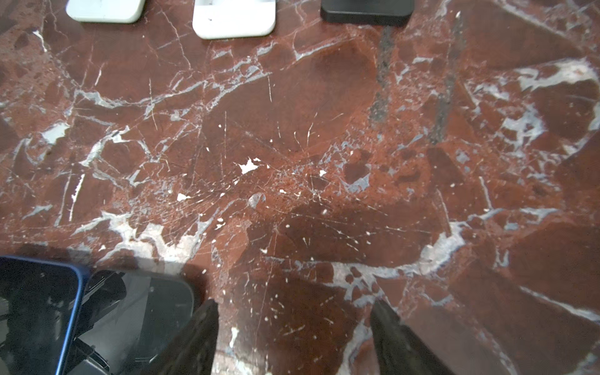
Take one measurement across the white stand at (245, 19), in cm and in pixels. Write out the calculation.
True size ≈ 6.7 cm
Edges: (192, 19), (275, 19)
Size in the image = 275 - 192 = 83 px
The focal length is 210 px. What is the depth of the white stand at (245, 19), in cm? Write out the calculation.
Depth = focal length × true size / size in the image = 210 × 6.7 / 83 = 17.0 cm
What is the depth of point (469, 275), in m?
0.127
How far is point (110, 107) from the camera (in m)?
0.167
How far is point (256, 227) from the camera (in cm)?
14.1
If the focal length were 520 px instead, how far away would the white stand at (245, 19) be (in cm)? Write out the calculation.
Depth = focal length × true size / size in the image = 520 × 6.7 / 83 = 42.0 cm
